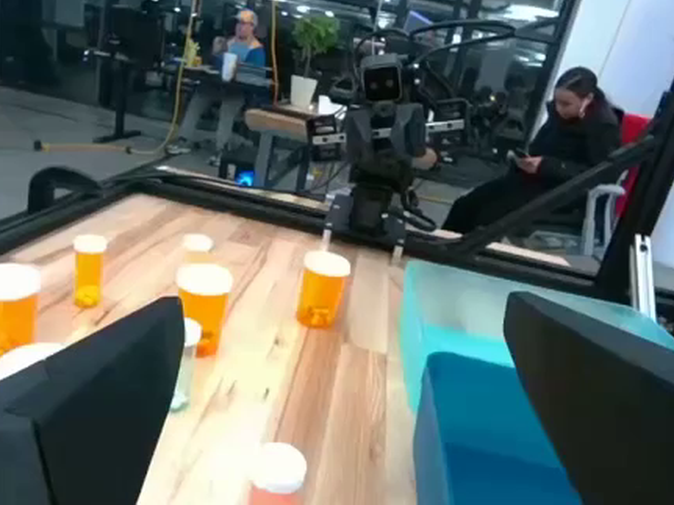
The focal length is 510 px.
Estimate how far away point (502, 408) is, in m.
0.36
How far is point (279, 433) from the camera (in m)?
0.34
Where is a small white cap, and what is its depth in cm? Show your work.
Position in the image: (282, 466)
Edges: (257, 463), (306, 474)
Span in pixels = √((306 − 257)² + (474 − 463)²) = 50 px
True span ≈ 2.4 cm
Distance = focal length × true span ÷ span in pixels = 510 × 2.4 ÷ 50 = 24.5 cm
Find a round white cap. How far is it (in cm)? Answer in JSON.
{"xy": [0, 283], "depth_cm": 33.9}
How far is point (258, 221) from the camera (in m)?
0.77
